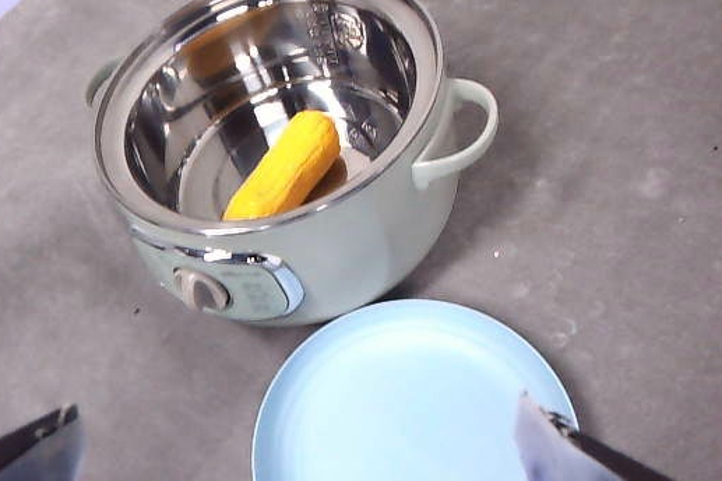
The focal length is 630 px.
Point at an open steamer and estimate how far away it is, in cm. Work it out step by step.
Position in the image: (307, 246)
Edges: (144, 257), (438, 30)
Span in the image = √((438 - 144)² + (257 - 30)²) = 371 px
Real span ≈ 23.5 cm
Distance = focal length · real span / span in the image = 630 · 23.5 / 371 = 39.9 cm
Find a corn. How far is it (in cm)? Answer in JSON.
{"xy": [284, 168], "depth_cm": 44.2}
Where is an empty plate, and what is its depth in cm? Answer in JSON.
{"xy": [407, 455], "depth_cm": 40.2}
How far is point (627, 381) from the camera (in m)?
0.397
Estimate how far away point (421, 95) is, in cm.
38.0
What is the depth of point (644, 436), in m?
0.379
